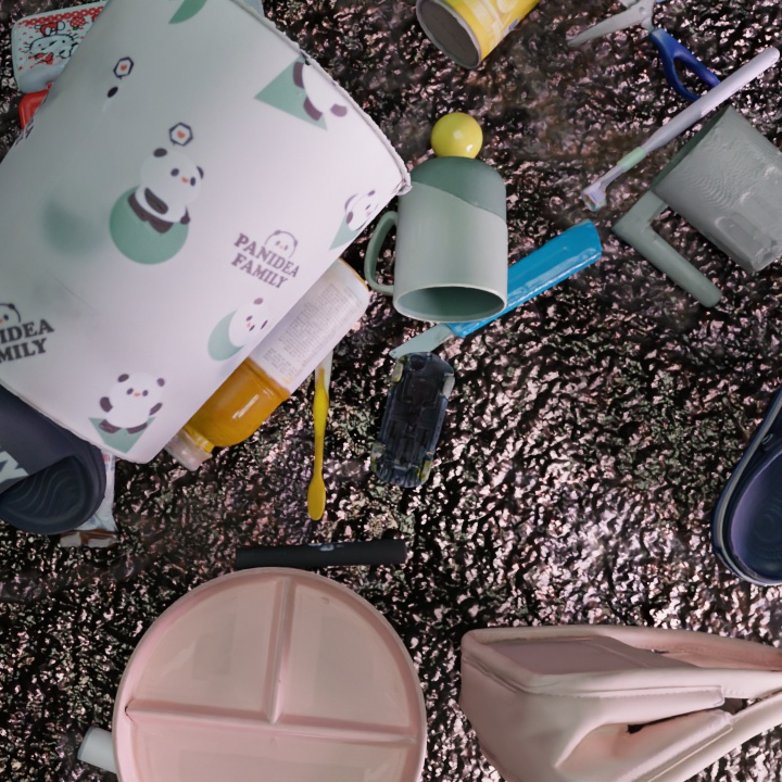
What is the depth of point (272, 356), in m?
0.705
